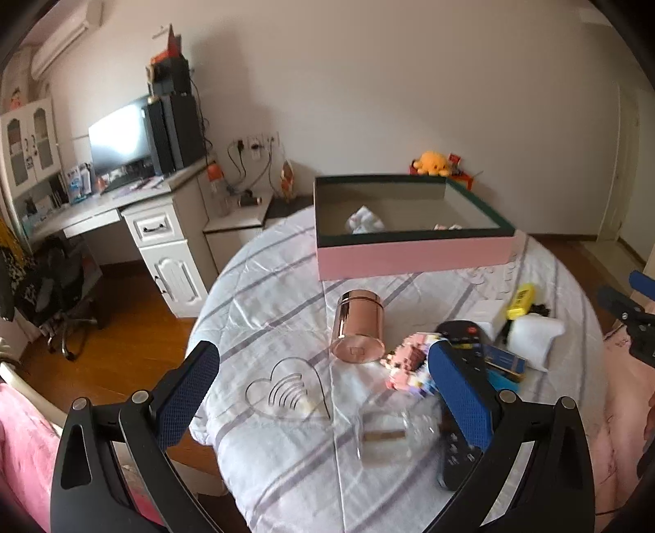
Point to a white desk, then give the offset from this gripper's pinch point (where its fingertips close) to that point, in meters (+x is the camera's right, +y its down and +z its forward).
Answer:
[155,230], offset (-0.702, -0.202, 0.763)

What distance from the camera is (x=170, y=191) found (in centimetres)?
80.5

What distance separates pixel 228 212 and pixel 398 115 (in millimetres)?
1041

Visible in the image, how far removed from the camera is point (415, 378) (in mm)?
163

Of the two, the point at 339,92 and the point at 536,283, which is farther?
the point at 339,92

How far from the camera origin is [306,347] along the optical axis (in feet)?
0.733

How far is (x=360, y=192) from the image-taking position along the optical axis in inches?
18.49

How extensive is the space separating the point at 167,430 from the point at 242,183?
1.433m

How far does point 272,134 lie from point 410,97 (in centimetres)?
78.4

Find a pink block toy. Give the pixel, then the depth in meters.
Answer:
(409, 361), 0.176 meters

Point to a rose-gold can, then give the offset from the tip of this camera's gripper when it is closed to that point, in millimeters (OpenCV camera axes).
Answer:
(358, 326), offset (30, 11, 67)

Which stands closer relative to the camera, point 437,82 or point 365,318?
point 365,318

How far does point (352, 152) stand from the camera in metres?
1.267

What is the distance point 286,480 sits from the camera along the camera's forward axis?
128 millimetres

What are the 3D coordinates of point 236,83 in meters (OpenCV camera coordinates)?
(-0.442, -0.973, 0.997)

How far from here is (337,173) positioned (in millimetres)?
1335

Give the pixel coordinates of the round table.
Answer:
[278,472]

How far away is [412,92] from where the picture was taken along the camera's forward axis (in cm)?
106.0

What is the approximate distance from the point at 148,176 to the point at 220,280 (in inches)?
42.40

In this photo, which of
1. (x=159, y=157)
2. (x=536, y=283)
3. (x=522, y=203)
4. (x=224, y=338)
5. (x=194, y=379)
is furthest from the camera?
(x=522, y=203)

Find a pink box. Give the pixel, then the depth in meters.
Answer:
(414, 254), 0.287 meters

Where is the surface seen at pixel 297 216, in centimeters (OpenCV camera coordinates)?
(-4.3, -9.6, 44.9)

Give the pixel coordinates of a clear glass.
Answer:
(385, 431)
